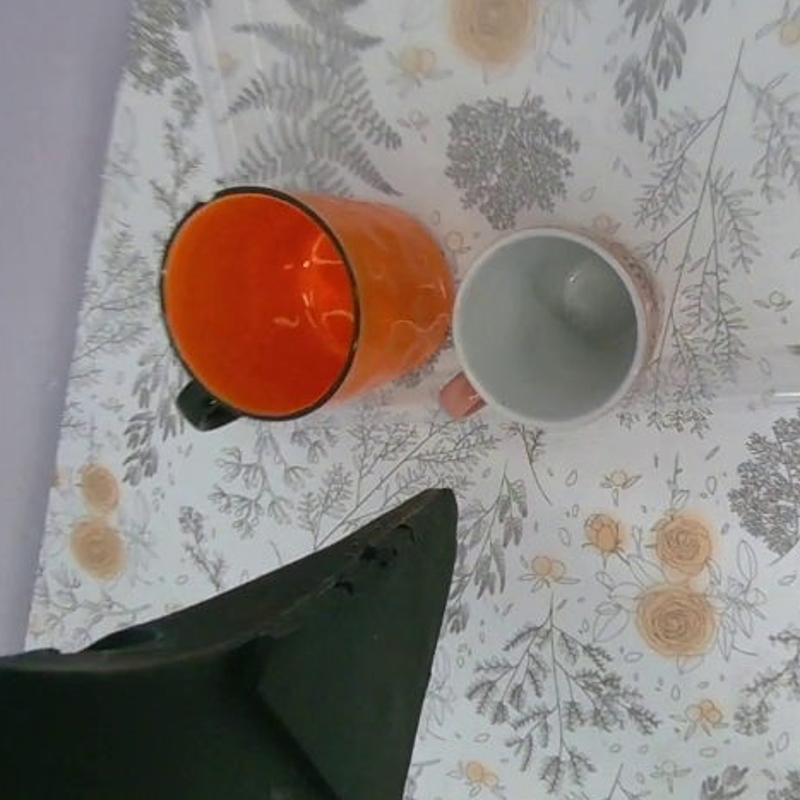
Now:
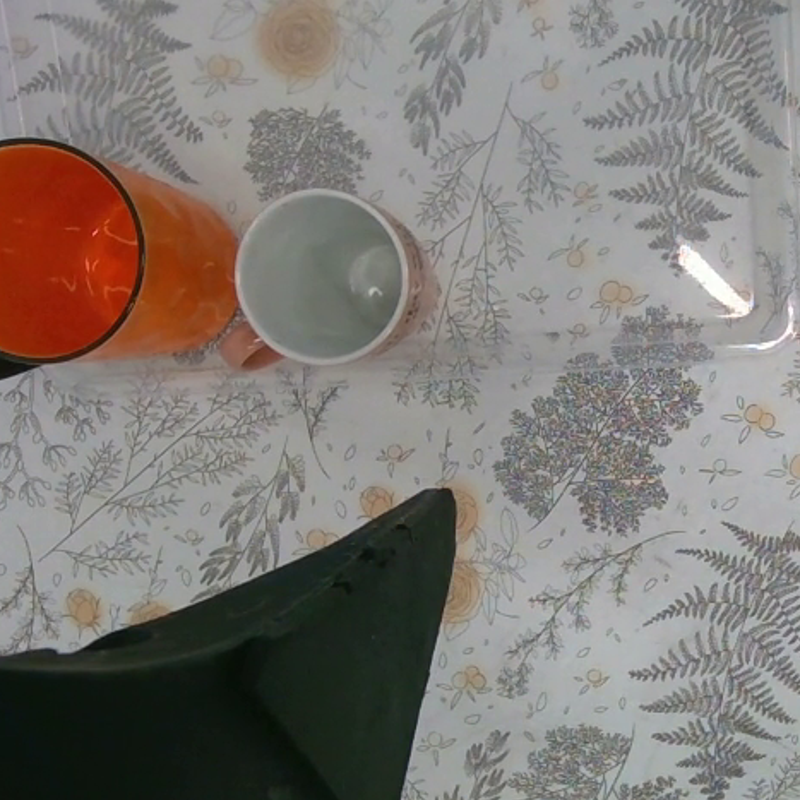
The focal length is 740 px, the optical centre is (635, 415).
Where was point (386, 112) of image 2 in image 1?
[594, 92]
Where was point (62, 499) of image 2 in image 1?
[304, 517]
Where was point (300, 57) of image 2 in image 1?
[496, 38]
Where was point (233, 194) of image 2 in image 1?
[436, 203]
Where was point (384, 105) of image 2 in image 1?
[592, 84]
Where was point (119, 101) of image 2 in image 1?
[318, 112]
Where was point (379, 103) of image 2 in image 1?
[586, 83]
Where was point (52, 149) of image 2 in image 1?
[264, 197]
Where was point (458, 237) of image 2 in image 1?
[682, 236]
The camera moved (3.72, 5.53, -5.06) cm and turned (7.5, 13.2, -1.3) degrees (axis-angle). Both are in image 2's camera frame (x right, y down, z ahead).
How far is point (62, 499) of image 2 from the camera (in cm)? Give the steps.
Same point in image 1: (304, 517)
Lens distortion: too large to triangulate
Depth by eye ≈ 39.1 cm
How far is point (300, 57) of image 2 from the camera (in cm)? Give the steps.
Same point in image 1: (496, 38)
Lens distortion: small
With the camera's turn undone = (496, 38) rotated by (-7.5, -13.2, 1.3) degrees = (330, 127)
Shift in y = 127 − 57 = 70 px
Pixels from centre = 127 − 415 = -288 px
Depth = (focal length × move down − pixels from centre × move ahead) ÷ shift = (740 × 5.53 − (-288) × (-5.06)) ÷ 70 = (4092.2 − 1457.28) ÷ 70 = 2634.92 ÷ 70 = 37.6 cm
